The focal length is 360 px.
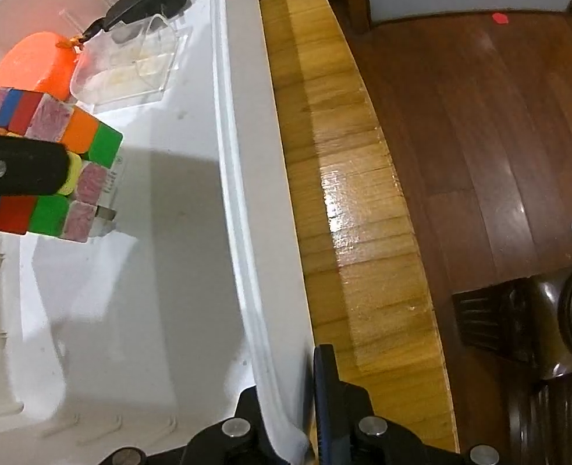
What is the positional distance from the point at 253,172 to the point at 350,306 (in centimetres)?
8.1

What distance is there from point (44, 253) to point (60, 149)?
13.1cm

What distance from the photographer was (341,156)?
0.16m

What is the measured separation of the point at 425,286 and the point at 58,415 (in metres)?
0.23

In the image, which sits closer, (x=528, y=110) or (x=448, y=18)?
(x=528, y=110)

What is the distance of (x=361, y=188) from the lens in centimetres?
15.3

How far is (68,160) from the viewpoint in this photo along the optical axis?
4.30 inches

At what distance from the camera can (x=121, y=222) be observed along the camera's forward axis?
184mm

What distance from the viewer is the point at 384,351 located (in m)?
0.14

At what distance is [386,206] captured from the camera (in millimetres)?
148

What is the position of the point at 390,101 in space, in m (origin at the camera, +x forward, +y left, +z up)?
(0.851, -0.262, 0.339)

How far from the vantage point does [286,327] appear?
0.09m

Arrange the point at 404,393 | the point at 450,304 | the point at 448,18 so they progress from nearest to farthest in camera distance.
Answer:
the point at 404,393
the point at 450,304
the point at 448,18

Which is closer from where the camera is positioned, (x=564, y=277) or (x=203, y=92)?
(x=203, y=92)

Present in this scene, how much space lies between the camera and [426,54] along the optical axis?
33.74 inches

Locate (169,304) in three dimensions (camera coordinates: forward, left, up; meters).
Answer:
(0.166, 0.057, -0.034)

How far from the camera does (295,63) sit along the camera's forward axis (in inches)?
6.87

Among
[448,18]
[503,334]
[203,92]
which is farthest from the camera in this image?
[448,18]

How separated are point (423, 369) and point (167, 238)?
0.13 metres

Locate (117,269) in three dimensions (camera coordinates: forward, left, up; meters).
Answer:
(0.179, 0.091, -0.018)

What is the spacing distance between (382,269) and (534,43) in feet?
3.71

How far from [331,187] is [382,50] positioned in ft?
3.01
